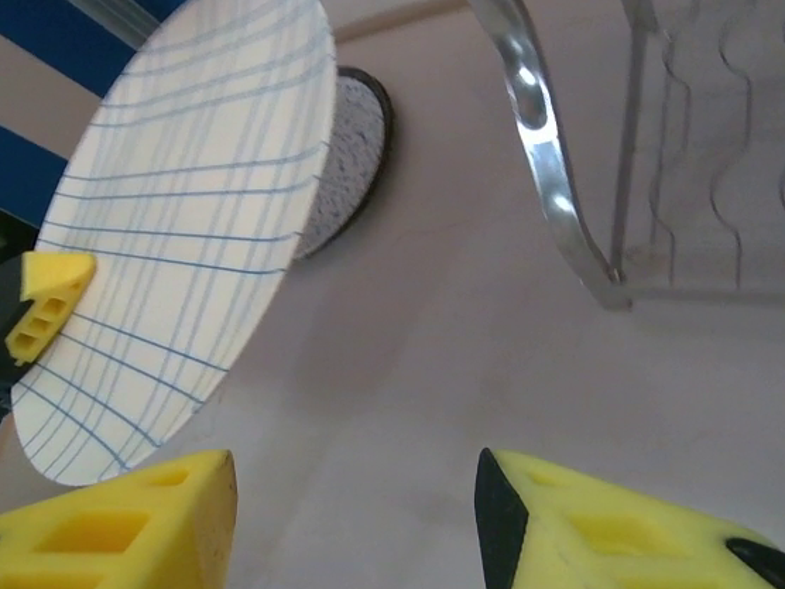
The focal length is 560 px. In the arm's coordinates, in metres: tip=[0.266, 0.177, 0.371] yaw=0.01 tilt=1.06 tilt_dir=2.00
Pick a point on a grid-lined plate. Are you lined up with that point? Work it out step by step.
Grid-lined plate: pixel (188, 184)
Spot straight below the gripper: (681, 532)
Gap right in the picture ≈ -0.126 m
Gap up in the picture ≈ 0.139 m
Picture right, in the arm's axes = (cos(yaw), sin(yaw)) = (cos(0.01), sin(0.01)) = (1.000, 0.010)
Picture up, in the arm's axes = (-sin(yaw), cos(yaw)) = (-0.010, 1.000)
Move = gap right × picture right + gap up × picture up = -0.126 × (1.000, 0.010) + 0.139 × (-0.010, 1.000) = (-0.127, 0.138) m
New position = tip + move = (0.266, 0.177) + (-0.127, 0.138) = (0.139, 0.315) m
Distance to move = √((-0.127)² + 0.138²) = 0.188 m
Lined up (within 0.02 m)? 0.188 ≥ 0.02, so no
